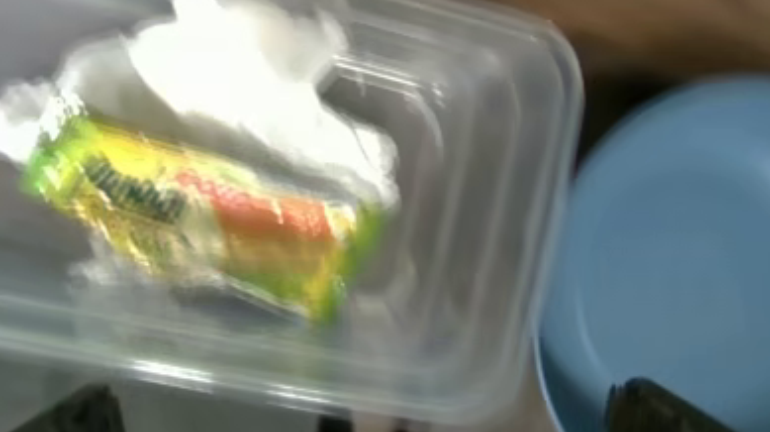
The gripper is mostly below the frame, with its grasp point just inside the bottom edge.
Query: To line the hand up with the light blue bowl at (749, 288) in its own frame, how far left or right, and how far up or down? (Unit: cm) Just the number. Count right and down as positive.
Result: [20.1, 12.0]
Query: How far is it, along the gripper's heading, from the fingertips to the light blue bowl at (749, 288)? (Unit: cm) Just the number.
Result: 20.4
